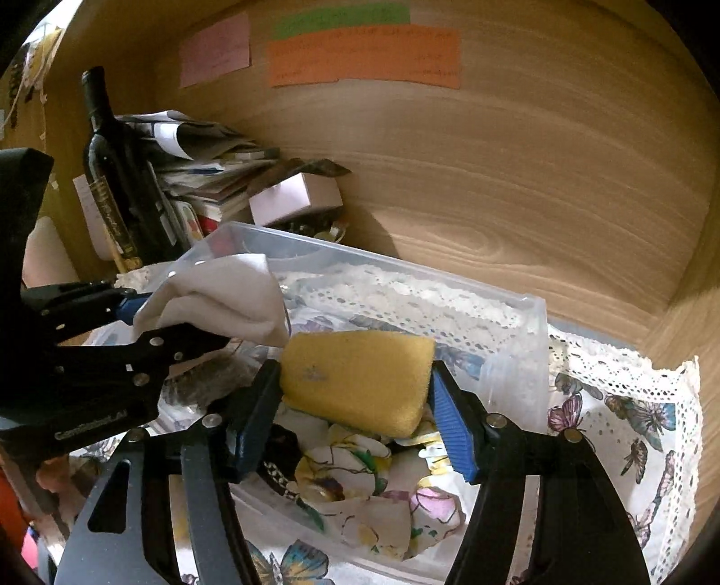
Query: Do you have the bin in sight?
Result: Yes
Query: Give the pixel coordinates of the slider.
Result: Slider not visible
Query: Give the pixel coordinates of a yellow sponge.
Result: x=355, y=378
